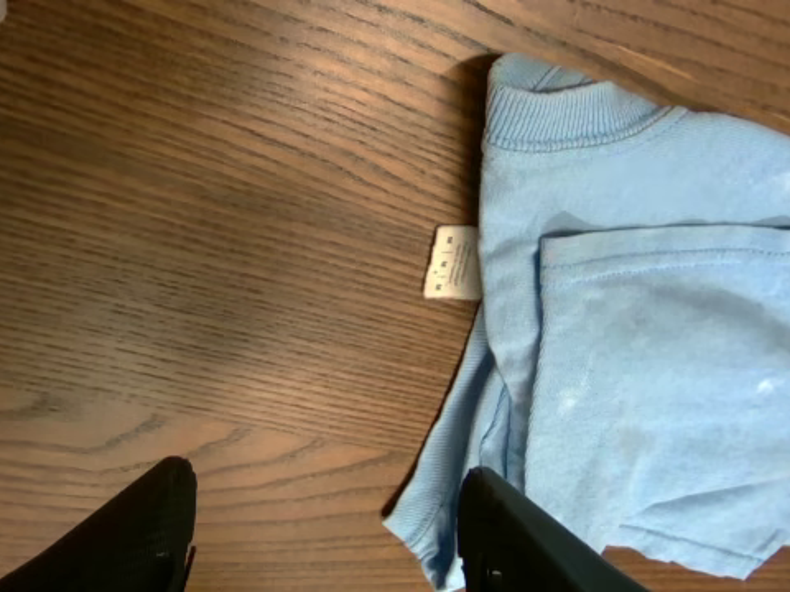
1. Is the small white label found to the left or right of the cloth at x=652, y=397 in this wrist-cam image?
left
2. To reach the cloth at x=652, y=397, which vertical direction in the picture must the small white label travel?
down
